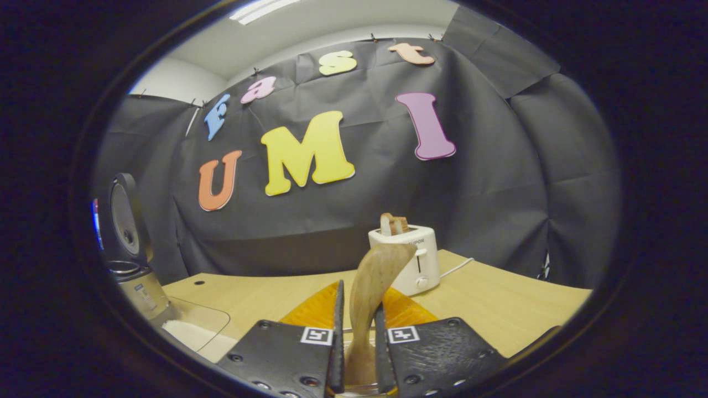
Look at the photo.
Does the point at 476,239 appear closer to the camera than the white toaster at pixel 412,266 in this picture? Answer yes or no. no
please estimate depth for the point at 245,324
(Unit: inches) about 11.4 inches
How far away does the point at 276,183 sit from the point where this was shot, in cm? about 64.7 centimeters
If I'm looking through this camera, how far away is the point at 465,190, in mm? about 538 millimeters
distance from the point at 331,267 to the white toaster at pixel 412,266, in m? about 0.372 meters
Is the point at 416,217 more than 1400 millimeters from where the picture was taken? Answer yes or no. no
